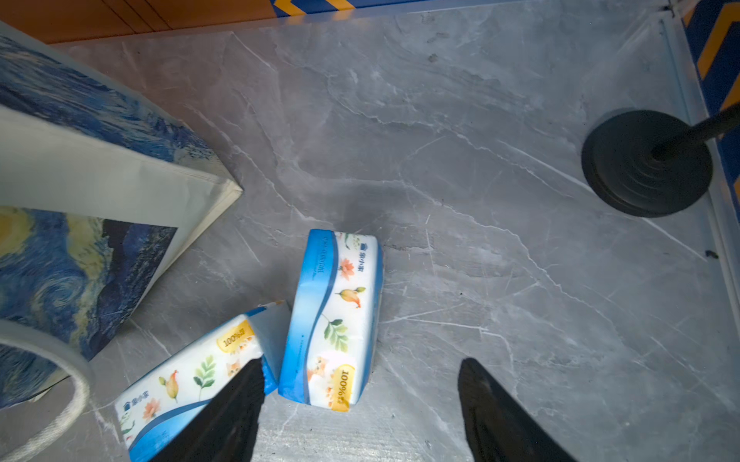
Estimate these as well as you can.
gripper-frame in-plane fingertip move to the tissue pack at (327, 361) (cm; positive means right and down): -2.9, 9.5
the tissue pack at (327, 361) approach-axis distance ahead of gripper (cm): 7.8
